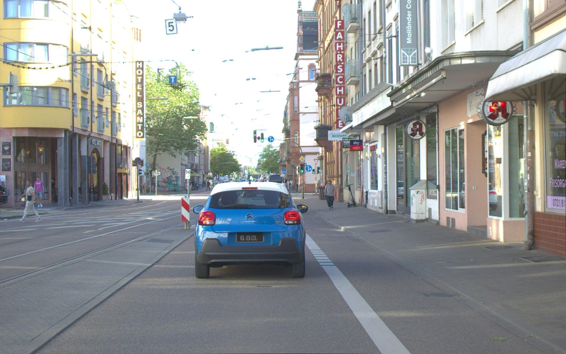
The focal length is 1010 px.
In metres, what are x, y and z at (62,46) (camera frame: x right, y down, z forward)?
(-13.90, -8.02, 64.10)

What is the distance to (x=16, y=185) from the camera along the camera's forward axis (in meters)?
63.5

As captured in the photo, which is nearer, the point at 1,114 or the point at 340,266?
the point at 340,266

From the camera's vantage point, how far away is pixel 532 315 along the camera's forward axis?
11331mm

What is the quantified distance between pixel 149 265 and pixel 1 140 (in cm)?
4792

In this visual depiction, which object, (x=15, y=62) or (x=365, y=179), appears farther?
(x=365, y=179)

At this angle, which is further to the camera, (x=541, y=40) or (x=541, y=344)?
(x=541, y=40)

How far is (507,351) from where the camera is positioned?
29.7 feet

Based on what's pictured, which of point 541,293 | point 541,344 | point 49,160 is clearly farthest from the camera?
point 49,160

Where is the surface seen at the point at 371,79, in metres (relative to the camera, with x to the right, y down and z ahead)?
(4.65, -4.78, 51.94)

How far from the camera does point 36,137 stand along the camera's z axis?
67.0 metres

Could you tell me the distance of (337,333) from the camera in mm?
10056

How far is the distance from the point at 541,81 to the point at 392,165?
28.9m

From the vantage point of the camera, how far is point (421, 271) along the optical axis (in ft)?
56.2

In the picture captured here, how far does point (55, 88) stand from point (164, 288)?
169ft

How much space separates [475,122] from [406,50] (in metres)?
13.8

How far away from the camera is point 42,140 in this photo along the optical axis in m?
69.0

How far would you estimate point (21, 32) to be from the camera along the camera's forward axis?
63311mm

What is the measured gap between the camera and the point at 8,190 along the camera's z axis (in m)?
61.1

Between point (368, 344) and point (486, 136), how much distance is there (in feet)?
54.1

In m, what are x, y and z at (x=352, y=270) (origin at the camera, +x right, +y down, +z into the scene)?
(1.21, 1.64, 17.17)

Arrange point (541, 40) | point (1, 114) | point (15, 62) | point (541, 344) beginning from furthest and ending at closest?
point (1, 114), point (15, 62), point (541, 40), point (541, 344)

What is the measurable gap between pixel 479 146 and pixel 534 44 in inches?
253
